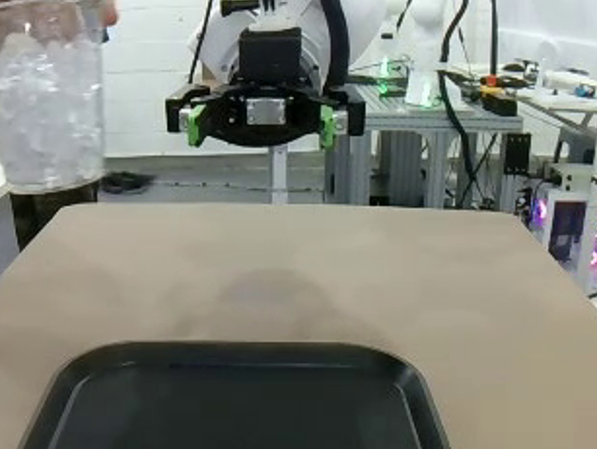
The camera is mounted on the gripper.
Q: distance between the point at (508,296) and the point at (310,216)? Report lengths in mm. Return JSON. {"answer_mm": 280}
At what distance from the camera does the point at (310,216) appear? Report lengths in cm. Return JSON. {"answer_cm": 86}
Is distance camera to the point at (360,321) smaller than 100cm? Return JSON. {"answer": true}
